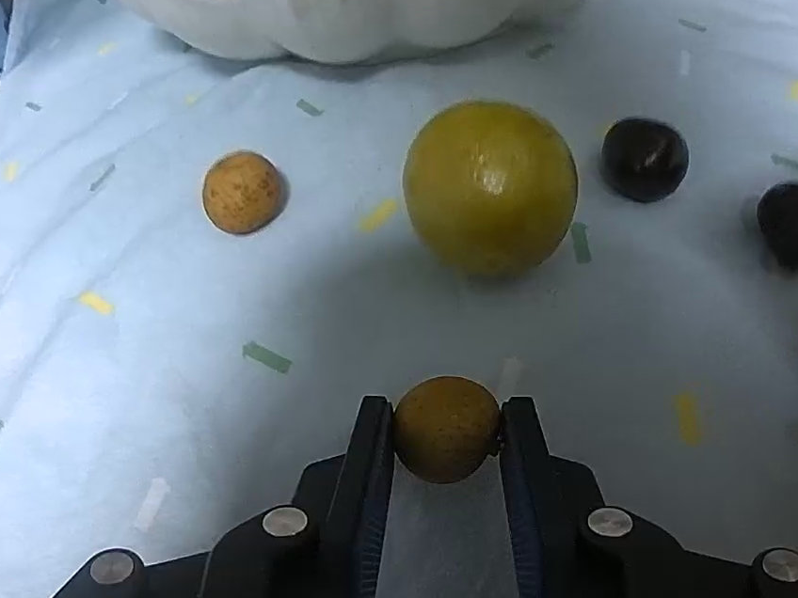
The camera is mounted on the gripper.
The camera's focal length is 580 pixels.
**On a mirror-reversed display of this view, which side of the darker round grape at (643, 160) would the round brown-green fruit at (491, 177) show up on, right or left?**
right

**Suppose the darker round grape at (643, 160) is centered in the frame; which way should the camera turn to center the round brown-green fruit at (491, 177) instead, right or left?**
left

